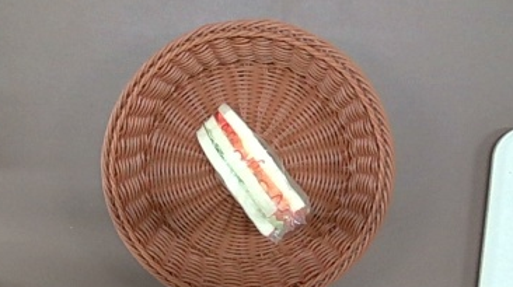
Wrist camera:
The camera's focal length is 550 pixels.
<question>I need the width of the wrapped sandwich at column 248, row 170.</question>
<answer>2.1 inches</answer>
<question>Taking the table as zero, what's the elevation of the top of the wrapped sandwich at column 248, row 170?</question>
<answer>5.1 inches</answer>
